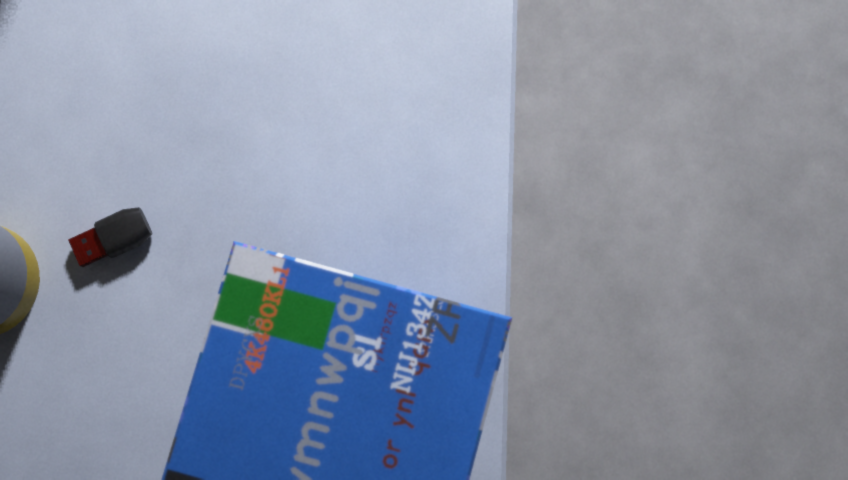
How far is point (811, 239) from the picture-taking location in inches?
43.66

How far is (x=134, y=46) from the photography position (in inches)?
18.52

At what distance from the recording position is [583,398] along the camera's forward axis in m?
1.087

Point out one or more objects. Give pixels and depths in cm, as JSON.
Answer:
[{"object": "plug", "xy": [111, 236], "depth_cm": 44.9}]

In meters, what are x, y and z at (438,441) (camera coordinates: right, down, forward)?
(0.003, 0.047, 0.266)

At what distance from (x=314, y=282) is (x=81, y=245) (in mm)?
211

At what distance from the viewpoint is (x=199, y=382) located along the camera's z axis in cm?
26.8

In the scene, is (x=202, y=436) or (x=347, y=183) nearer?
(x=202, y=436)

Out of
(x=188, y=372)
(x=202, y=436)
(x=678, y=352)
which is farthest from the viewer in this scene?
(x=678, y=352)

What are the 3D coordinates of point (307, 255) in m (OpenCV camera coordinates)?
(-0.047, 0.006, 0.458)

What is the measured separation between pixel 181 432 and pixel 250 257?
0.145ft

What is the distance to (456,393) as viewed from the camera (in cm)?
26.7

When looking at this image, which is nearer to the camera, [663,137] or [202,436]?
[202,436]

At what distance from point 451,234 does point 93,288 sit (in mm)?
146

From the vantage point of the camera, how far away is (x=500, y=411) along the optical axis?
448mm

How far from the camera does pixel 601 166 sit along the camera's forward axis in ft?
3.675

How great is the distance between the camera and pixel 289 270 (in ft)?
0.892
